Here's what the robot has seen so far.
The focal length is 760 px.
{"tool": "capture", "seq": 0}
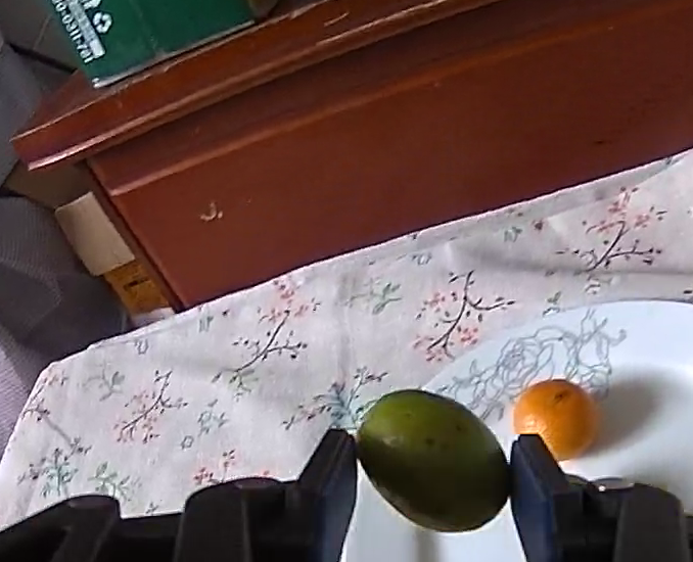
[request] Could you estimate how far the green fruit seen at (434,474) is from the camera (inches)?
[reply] 5 inches.
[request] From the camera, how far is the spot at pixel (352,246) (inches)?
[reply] 18 inches.
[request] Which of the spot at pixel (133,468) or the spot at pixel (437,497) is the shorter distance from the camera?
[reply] The spot at pixel (437,497).
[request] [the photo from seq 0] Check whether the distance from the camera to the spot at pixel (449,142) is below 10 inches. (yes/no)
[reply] No.
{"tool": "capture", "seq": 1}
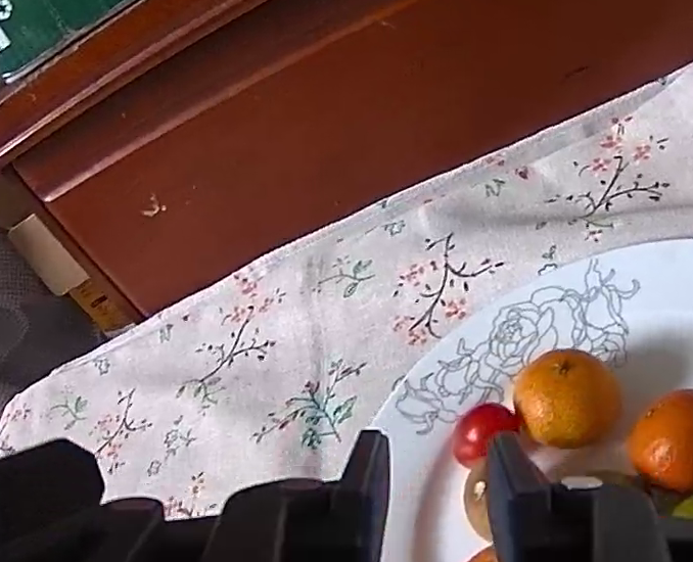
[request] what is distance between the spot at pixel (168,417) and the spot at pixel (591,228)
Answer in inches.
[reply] 9 inches.
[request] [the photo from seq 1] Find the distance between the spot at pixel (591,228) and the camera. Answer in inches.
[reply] 12 inches.
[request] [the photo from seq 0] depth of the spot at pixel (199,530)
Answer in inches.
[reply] 3 inches.
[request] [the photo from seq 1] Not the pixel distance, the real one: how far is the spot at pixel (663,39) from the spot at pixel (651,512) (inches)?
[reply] 11 inches.
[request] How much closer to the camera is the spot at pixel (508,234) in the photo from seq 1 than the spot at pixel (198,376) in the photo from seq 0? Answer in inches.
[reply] 5 inches.
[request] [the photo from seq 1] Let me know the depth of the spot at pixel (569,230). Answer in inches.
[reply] 12 inches.
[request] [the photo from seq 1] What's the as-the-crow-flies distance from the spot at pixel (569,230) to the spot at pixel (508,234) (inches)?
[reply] 1 inch.
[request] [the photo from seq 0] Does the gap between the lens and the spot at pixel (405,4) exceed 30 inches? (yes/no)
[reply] No.
